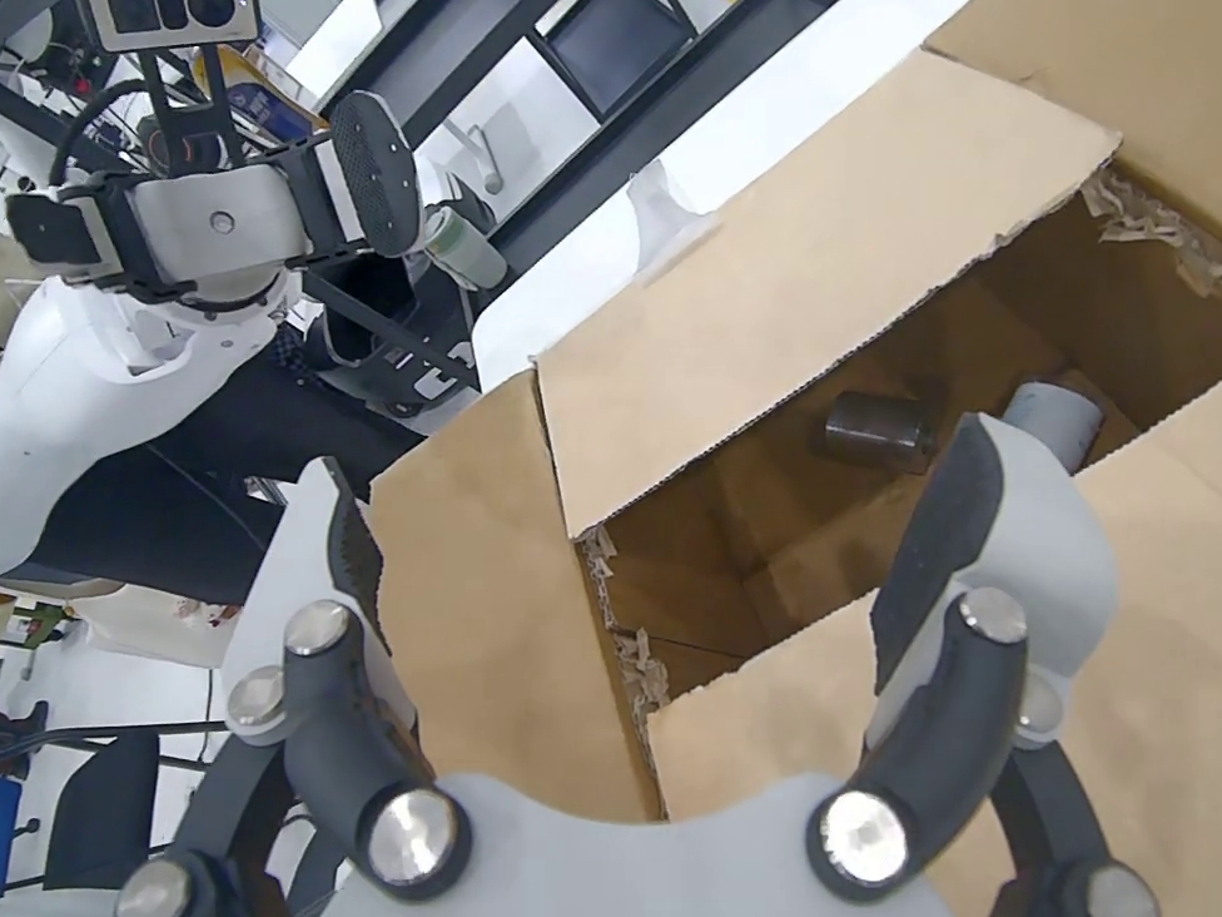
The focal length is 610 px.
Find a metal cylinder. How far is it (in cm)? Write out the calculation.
Location: (865, 427)
Opposite edges: (876, 466), (885, 396)
Apparent size = sqrt((885 - 876)**2 + (466 - 396)**2) = 71 px
True size ~ 3.9 cm
Depth = focal length * true size / apparent size = 610 * 3.9 / 71 = 33.5 cm
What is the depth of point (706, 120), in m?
0.593
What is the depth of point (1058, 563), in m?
0.078
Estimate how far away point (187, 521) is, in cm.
71.8
